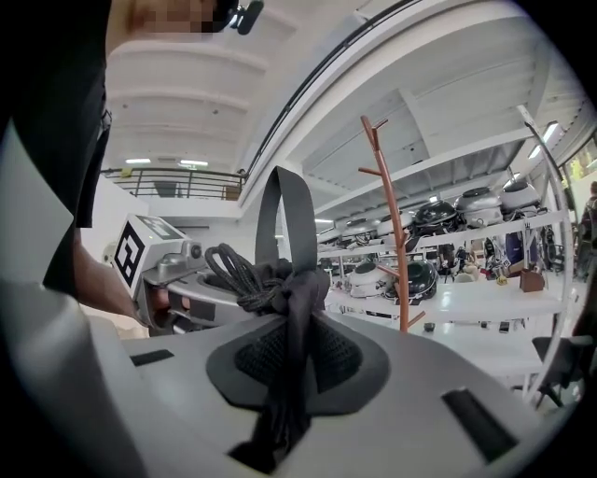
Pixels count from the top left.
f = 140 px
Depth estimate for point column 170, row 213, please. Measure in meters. 2.860 m.
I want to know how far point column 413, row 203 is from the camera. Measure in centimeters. 116.5 cm.
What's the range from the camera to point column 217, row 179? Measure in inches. 145.5 in.
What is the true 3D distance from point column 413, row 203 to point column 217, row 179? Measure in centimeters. 465.6 cm.
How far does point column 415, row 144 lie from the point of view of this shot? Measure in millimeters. 1666 mm.
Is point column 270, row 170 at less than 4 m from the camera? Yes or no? Yes.
